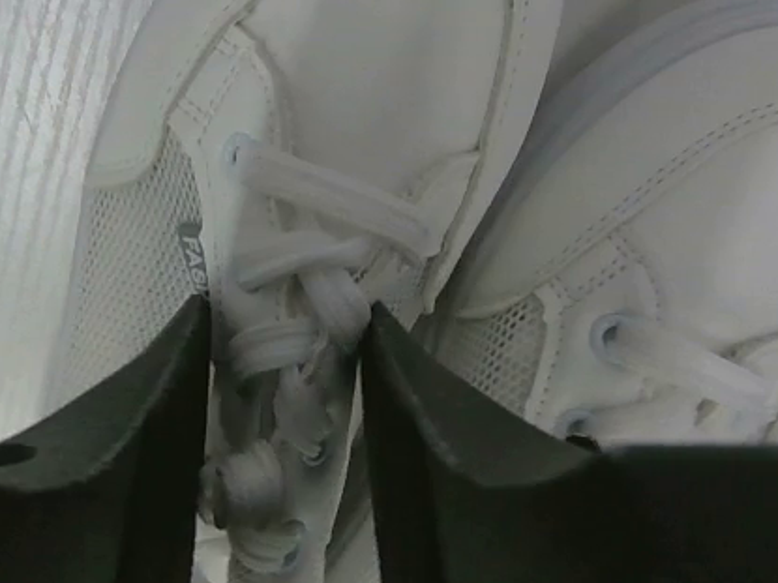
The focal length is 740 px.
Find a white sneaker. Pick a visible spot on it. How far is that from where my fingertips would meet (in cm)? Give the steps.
Where the fingertips would meet: pixel (283, 310), depth ≈ 14.9 cm
White sneaker: pixel (319, 111), depth ≈ 13.1 cm
Ahead = object depth − fingertip depth = 13.1 − 14.9 = -1.8 cm
Right of the fingertips ≈ 0.7 cm
Down from the fingertips ≈ -3.8 cm
Distance = √(ahead² + right² + down²) = √((-1.8)² + 0.7² + (-3.8)²) = 4.3 cm
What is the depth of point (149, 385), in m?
0.097
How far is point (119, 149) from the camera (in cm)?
14.7
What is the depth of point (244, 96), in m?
0.130
